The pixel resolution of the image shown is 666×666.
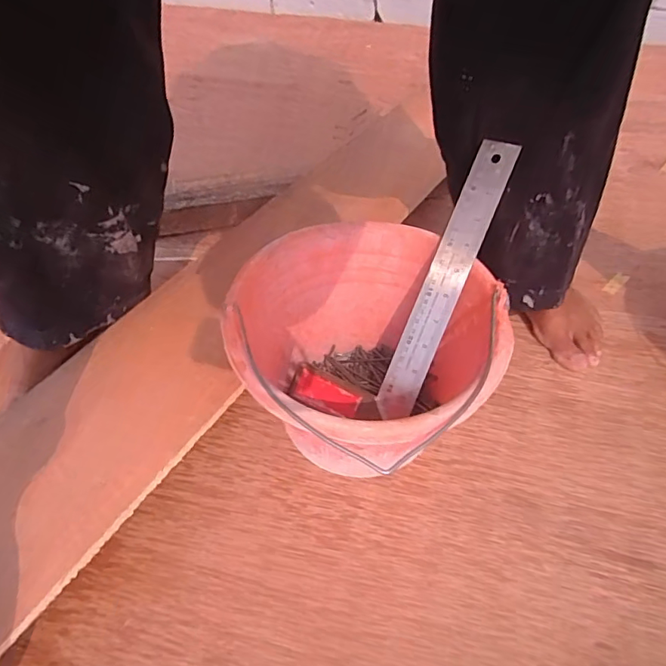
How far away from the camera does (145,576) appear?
17.39 inches

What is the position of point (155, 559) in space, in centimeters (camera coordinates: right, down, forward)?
(-15.5, 19.9, 45.2)

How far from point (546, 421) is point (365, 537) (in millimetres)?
235

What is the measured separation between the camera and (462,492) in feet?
1.62

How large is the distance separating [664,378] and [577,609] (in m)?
0.29

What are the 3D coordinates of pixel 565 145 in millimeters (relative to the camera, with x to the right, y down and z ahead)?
(192, -155, 424)

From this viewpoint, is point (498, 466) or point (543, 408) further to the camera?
point (543, 408)

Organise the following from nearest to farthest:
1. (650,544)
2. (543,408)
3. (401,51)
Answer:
1. (650,544)
2. (543,408)
3. (401,51)

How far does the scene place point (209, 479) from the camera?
50.2cm

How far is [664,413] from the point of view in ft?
1.86

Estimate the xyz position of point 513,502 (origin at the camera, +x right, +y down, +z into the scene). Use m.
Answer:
(0.170, 0.159, 0.483)

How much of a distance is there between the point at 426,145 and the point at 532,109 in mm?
400

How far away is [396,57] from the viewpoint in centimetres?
125.3

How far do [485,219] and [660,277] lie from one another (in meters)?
0.41

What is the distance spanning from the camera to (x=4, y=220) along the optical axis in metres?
0.40

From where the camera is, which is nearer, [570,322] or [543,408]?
[543,408]

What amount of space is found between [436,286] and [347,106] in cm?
72.8

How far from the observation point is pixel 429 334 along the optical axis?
0.48 metres

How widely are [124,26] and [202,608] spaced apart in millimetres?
464

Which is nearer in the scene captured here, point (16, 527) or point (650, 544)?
point (16, 527)

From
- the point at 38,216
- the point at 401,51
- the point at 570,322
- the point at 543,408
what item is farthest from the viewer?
the point at 401,51

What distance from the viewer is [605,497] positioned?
489 mm

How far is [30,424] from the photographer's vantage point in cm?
47.6
